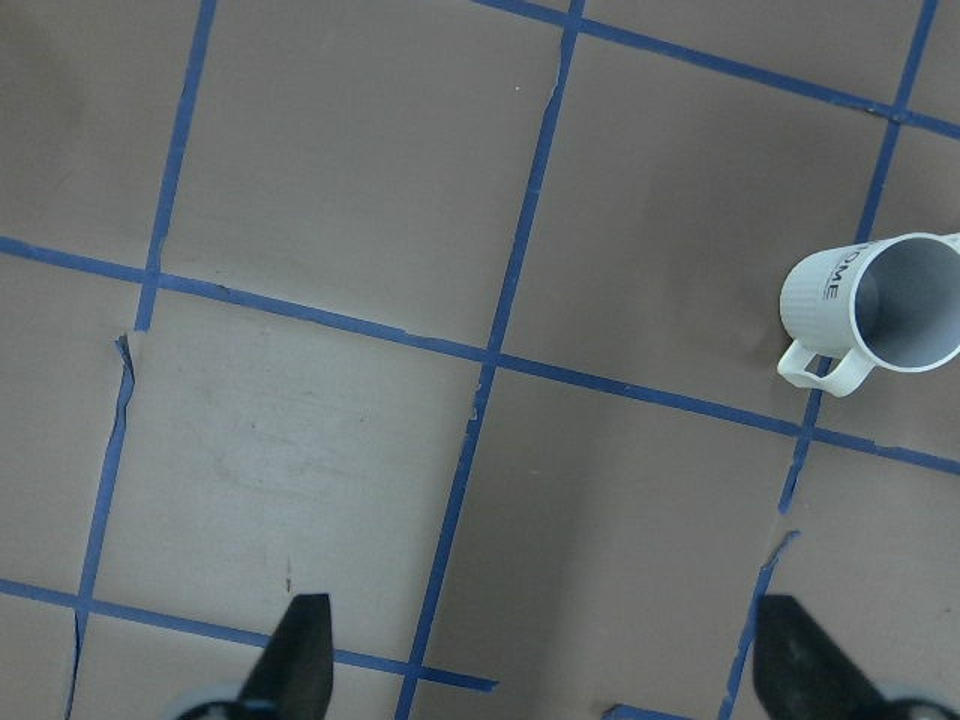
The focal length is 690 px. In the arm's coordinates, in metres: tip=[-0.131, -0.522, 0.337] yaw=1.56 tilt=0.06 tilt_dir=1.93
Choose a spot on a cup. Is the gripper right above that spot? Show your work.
Cup: at (872, 306)
Going straight down, the gripper lands at: (473, 404)
Error right in the image: about 0.290 m
Error up in the image: about 0.068 m
Image right, in the arm's axes = (cos(yaw), sin(yaw)) = (cos(1.56), sin(1.56)) = (0.011, 1.000)
Image up, in the arm's axes = (-sin(yaw), cos(yaw)) = (-1.000, 0.011)
Move = error right * image right + error up * image up = 0.290 * (0.011, 1.000) + 0.068 * (-1.000, 0.011) = (-0.065, 0.291) m
Goal = tip + move = (-0.131, -0.522) + (-0.065, 0.291) = (-0.196, -0.231) m
Distance to move = sqrt((-0.065)^2 + 0.291^2) = 0.298 m
Lined up (within 0.02 m)? 0.298 >= 0.02, so no
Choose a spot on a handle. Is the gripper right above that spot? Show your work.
Handle: at (845, 378)
Going straight down, the gripper lands at: (473, 404)
Error right in the image: about 0.224 m
Error up in the image: about 0.024 m
Image right, in the arm's axes = (cos(yaw), sin(yaw)) = (cos(1.56), sin(1.56)) = (0.011, 1.000)
Image up, in the arm's axes = (-sin(yaw), cos(yaw)) = (-1.000, 0.011)
Move = error right * image right + error up * image up = 0.224 * (0.011, 1.000) + 0.024 * (-1.000, 0.011) = (-0.022, 0.224) m
Goal = tip + move = (-0.131, -0.522) + (-0.022, 0.224) = (-0.153, -0.298) m
Distance to move = sqrt((-0.022)^2 + 0.224^2) = 0.225 m
Lined up (within 0.02 m)? 0.225 >= 0.02, so no
